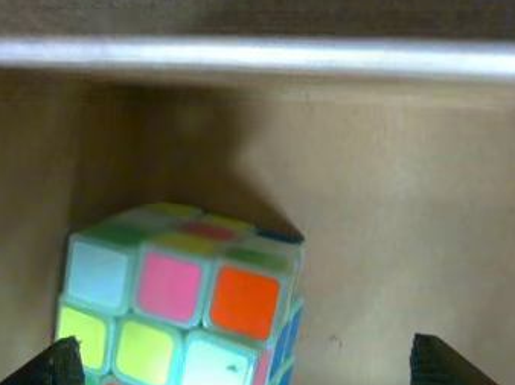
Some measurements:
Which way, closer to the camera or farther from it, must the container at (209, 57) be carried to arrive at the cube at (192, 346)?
Farther
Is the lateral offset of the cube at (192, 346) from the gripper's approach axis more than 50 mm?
No
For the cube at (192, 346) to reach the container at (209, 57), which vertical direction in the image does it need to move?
Up
